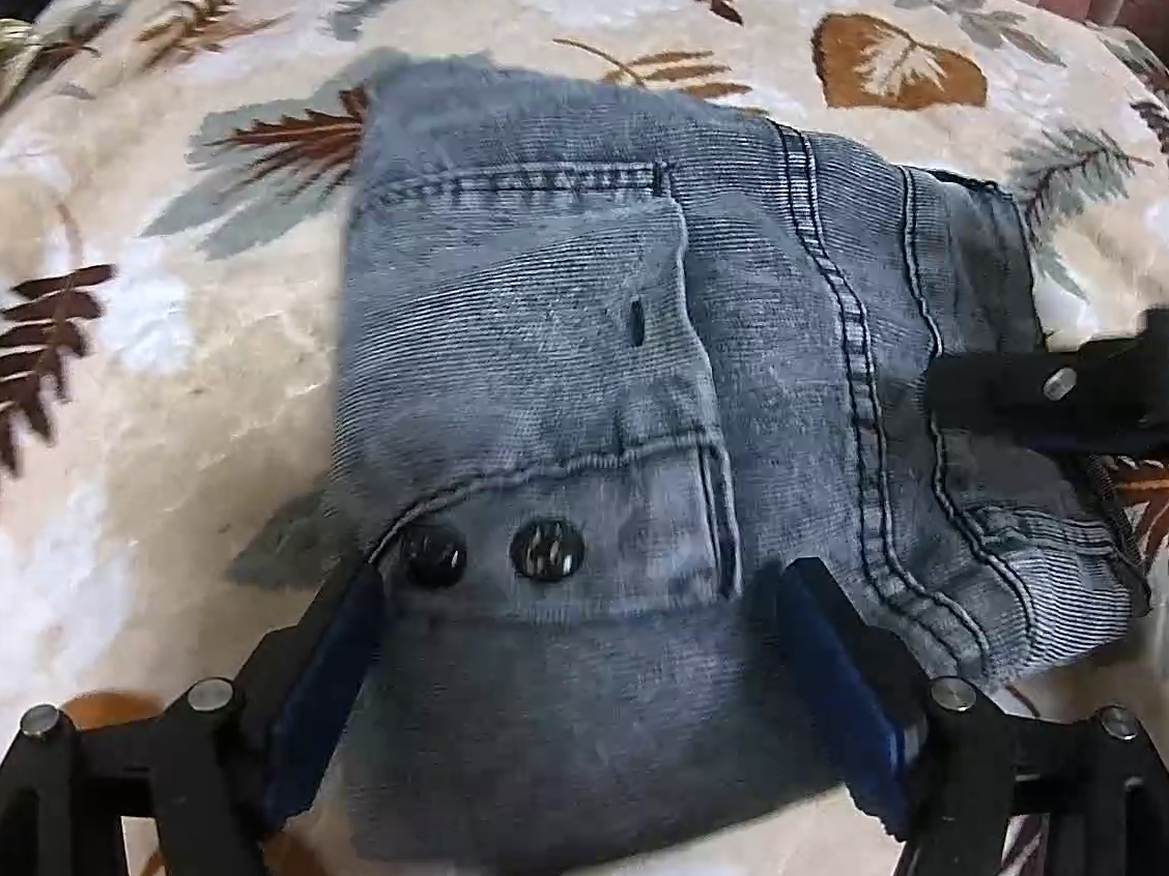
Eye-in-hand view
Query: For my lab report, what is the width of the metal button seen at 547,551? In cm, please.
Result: It's about 1.5 cm across.
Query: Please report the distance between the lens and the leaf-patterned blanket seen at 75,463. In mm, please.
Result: 161 mm, roughly.
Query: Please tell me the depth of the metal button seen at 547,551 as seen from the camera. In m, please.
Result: 0.124 m.
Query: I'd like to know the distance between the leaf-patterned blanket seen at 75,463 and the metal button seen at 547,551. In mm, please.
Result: Straight line: 163 mm.
